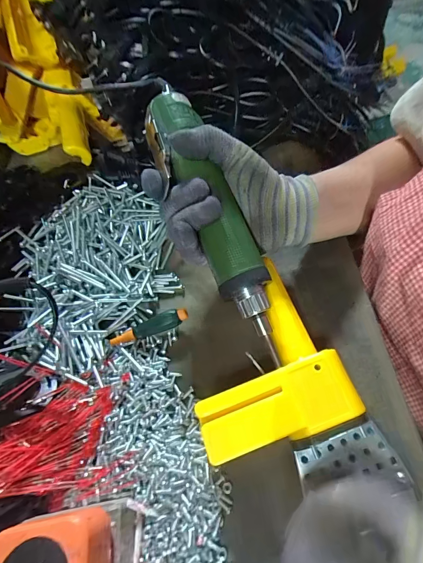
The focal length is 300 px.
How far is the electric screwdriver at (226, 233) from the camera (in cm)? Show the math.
Edge pixels: (156, 95), (278, 367)
Real span across the view ≈ 23.8 cm
Span in pixels = √((278 - 156)² + (367 - 95)²) = 298 px
Distance = focal length × real span / span in pixels = 300 × 23.8 / 298 = 24.0 cm
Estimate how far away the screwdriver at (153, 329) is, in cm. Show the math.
Edge pixels: (109, 344), (187, 313)
Real span across the view ≈ 7.9 cm
Span in pixels = √((187 - 109)² + (344 - 313)²) = 84 px
Distance = focal length × real span / span in pixels = 300 × 7.9 / 84 = 28.2 cm
